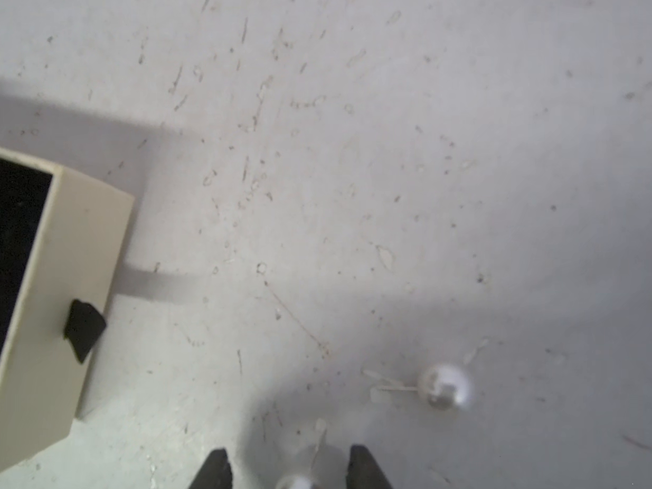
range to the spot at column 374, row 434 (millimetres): 100
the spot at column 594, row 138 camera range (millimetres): 105
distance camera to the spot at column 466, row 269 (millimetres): 103
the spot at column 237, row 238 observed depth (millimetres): 109
